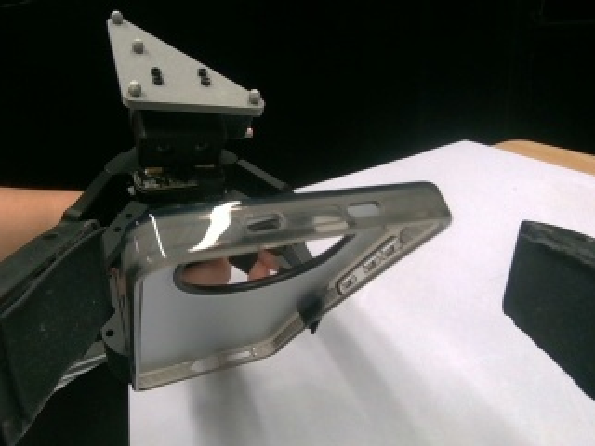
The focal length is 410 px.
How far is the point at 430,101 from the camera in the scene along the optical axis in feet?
4.62

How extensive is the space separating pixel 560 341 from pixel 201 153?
164 mm

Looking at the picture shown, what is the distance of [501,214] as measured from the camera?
0.41 meters

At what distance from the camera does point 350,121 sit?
1309 mm

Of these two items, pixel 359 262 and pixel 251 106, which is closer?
pixel 359 262

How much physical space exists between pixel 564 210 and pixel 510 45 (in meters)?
1.20

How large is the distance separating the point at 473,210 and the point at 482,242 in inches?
2.53

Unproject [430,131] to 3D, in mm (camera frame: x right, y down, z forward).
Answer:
(466, -325, 1454)

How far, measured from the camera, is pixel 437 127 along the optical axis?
145.9cm

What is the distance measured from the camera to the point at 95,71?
87.8cm

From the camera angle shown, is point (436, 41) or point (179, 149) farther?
point (436, 41)

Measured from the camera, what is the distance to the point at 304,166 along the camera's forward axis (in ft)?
4.22

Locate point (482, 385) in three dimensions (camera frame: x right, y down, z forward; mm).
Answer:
(105, 93, 237)

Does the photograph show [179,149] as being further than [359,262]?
Yes

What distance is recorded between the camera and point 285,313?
0.18m

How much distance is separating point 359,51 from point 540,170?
0.89 meters

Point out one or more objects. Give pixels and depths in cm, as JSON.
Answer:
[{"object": "case", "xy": [270, 231], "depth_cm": 7.8}]

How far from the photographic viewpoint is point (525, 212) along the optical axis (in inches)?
15.91
